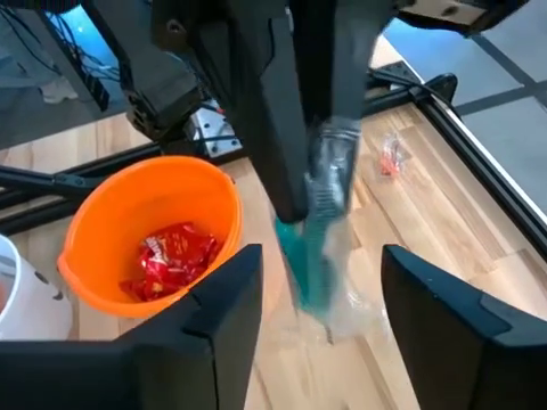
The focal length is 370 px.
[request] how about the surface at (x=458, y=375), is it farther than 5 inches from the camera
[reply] nope
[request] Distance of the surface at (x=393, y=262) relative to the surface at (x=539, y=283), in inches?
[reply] approx. 16.0 inches
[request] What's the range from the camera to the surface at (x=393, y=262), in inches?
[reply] approx. 3.6 inches
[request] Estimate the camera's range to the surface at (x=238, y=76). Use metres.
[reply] approx. 0.103 metres
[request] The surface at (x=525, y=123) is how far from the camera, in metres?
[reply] approx. 1.574 metres
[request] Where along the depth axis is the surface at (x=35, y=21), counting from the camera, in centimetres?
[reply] approx. 128.2 centimetres
